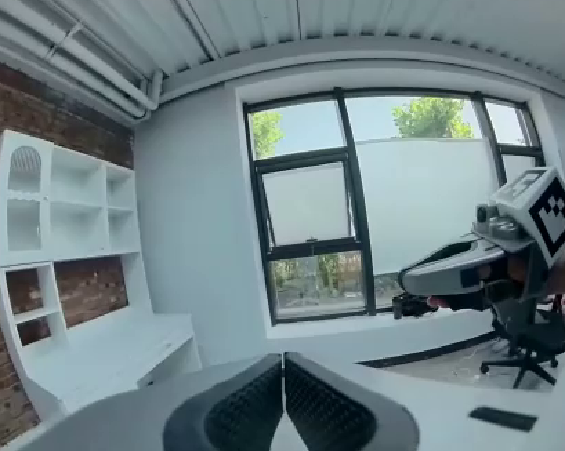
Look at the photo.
I wonder if point (294, 55) is further away from the camera than point (301, 104).
a) No b) Yes
a
Distance of point (263, 235) relative to point (294, 192)?
a) 0.49 meters b) 0.23 meters c) 0.33 meters d) 0.15 meters
a
What's the depth to point (294, 192)?
a) 1.93 meters b) 4.85 meters c) 7.70 meters d) 3.06 meters
a
Point (415, 373) is how far from point (156, 337)?
a) 0.93 meters b) 1.84 meters c) 3.64 meters d) 7.19 meters
b
